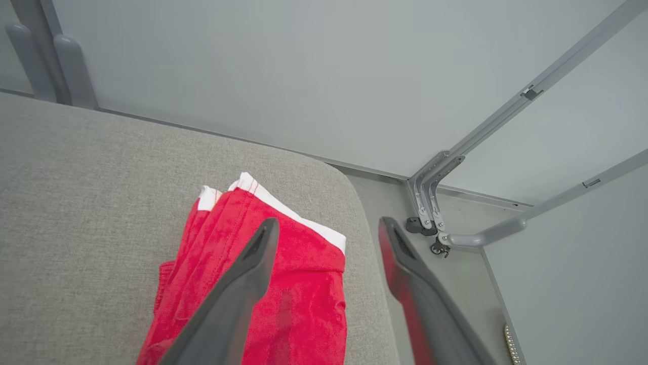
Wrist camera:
Is point 414,78 less than 40 inches from the camera?
Yes.
Next: depth of point 318,59 minus depth of point 167,34. Tell me briefly.
The range offset of point 318,59 beyond point 167,34 is 4.1 inches.
i need the depth for point 246,80
Tell me briefly.
The distance from the camera to point 246,80 is 22.3 inches.
What's nearer the camera in this picture, point 95,120 or point 405,85? Tell me briefly.
Comparing point 95,120 with point 405,85, the nearer to the camera is point 95,120.
